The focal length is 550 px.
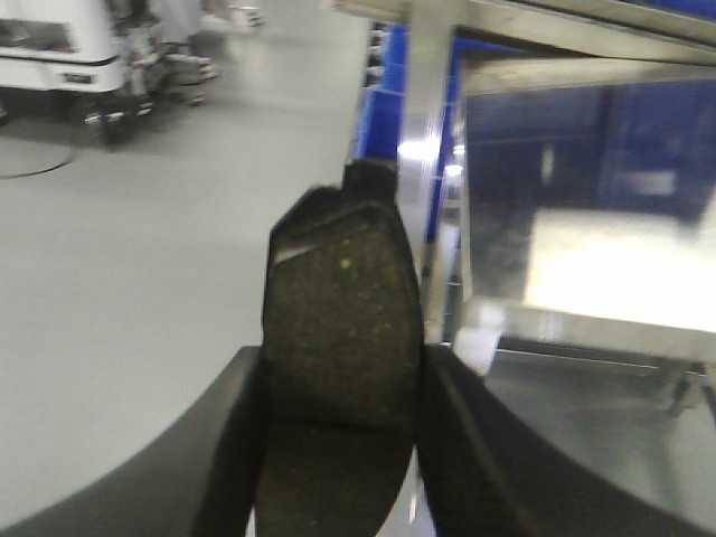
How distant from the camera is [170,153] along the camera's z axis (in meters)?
2.09

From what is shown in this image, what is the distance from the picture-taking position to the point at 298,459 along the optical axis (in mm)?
114

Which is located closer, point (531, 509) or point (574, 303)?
point (531, 509)

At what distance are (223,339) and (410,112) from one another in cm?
81.2

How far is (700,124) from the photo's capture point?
0.65m

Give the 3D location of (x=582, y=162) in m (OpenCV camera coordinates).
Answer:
(0.257, -0.089, 0.596)

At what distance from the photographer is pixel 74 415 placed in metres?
1.26

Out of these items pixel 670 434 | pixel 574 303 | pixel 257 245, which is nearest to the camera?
pixel 574 303

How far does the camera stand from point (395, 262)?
0.358 ft

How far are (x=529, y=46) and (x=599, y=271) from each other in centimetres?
49.4

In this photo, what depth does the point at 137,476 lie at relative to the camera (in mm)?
72

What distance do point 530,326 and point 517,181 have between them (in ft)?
0.59

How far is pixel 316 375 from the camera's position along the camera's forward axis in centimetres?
11.3

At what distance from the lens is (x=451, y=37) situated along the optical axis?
846 mm

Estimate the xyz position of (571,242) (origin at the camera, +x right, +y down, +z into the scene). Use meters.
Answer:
(0.207, -0.003, 0.502)

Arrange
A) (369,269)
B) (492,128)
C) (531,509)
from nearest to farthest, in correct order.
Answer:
(531,509) → (369,269) → (492,128)

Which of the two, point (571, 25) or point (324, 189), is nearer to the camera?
point (324, 189)

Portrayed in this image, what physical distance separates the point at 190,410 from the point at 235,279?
153.0cm

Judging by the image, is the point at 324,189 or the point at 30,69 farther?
the point at 30,69

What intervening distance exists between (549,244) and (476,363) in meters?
0.13

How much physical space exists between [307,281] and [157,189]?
1.93 m

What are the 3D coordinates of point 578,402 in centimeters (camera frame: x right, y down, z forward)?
(56.5, 37.6, 133.1)

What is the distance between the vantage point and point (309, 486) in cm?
11.4
